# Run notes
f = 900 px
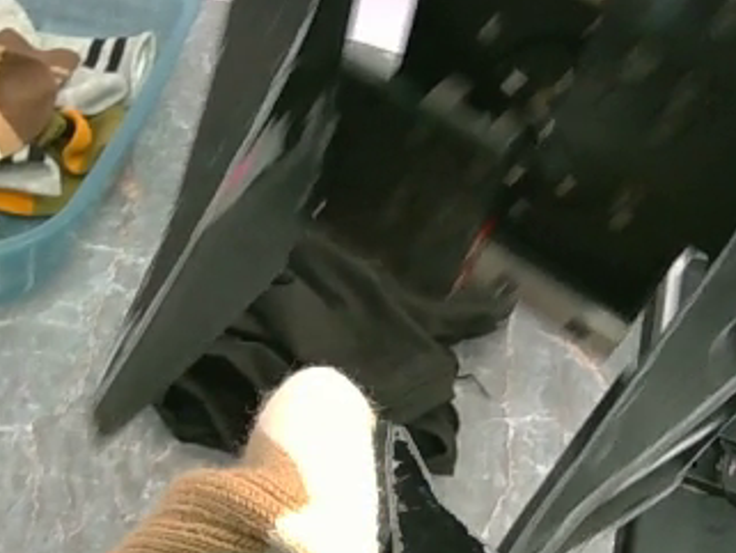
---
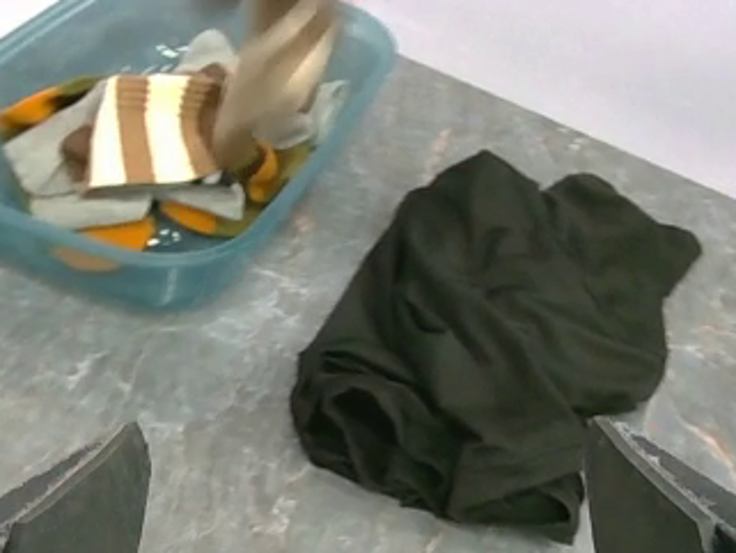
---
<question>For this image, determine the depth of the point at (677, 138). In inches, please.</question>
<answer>It's roughly 32.6 inches from the lens.</answer>
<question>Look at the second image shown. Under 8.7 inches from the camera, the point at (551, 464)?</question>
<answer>No</answer>
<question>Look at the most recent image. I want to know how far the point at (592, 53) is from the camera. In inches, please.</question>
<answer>32.4 inches, roughly.</answer>
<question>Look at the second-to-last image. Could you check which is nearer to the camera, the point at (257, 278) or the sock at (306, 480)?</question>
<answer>the sock at (306, 480)</answer>
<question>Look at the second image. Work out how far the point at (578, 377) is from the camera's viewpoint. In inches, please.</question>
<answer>Depth: 21.7 inches.</answer>
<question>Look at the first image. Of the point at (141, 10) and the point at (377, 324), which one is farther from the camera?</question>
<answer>The farther one is the point at (141, 10).</answer>
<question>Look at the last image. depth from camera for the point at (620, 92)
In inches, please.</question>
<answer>It's roughly 32.7 inches from the lens.</answer>
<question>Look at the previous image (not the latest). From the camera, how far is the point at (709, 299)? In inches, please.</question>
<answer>Estimated at 5.7 inches.</answer>
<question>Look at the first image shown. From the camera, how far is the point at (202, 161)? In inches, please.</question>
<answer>About 6.8 inches.</answer>
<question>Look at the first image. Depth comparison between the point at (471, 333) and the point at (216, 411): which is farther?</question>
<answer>The point at (471, 333) sits farther back.</answer>
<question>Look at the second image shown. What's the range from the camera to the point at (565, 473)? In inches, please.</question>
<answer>19.8 inches, roughly.</answer>
